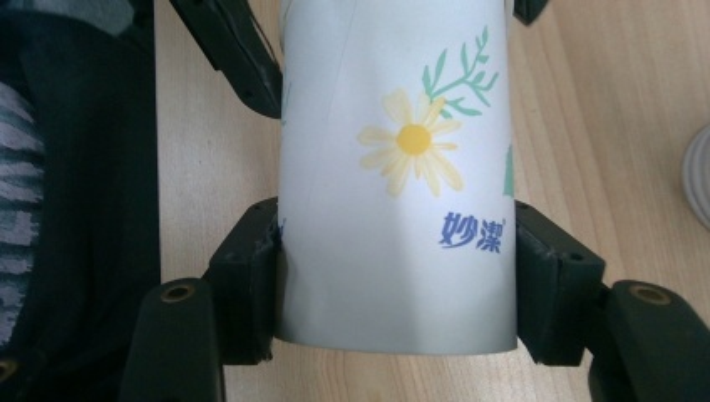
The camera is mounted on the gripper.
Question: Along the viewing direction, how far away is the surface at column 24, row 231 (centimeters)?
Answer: 20.6 cm.

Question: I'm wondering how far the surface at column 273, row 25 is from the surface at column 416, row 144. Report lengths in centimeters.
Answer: 17.8 cm.

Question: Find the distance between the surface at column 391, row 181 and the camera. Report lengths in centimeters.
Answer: 6.8 cm.

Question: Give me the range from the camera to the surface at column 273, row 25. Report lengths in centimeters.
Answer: 21.0 cm.

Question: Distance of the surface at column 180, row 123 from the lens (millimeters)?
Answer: 201 mm.

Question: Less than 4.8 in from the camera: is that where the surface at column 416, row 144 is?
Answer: Yes.

